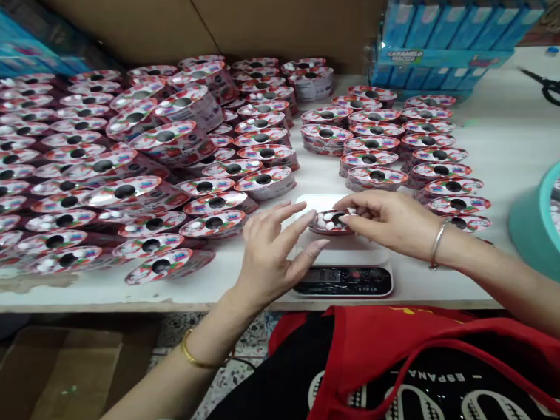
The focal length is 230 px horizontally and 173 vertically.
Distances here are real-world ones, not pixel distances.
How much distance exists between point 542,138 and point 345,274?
527mm

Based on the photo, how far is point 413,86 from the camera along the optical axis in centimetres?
39.3

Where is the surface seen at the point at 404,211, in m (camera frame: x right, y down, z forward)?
(0.106, 0.003, 0.181)

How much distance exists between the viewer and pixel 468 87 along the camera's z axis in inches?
14.52

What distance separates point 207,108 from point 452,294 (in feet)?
1.722

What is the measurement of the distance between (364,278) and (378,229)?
16.7 cm

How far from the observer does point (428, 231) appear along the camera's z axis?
0.167 m

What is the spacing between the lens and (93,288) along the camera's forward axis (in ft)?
1.411

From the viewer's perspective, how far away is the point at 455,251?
0.155 m

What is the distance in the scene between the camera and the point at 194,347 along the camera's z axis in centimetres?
26.3

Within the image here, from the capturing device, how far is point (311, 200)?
36.9cm

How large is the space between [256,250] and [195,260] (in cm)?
14.7

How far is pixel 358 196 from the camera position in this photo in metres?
0.221

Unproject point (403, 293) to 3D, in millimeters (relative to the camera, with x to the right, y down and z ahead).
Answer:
(186, 168, 324)

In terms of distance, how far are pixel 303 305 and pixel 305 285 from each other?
0.045m

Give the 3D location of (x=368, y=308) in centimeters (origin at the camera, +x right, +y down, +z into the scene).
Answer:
(9.9, 14.6, 24.8)

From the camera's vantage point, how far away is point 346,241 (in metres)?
0.328

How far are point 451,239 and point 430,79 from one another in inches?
17.41
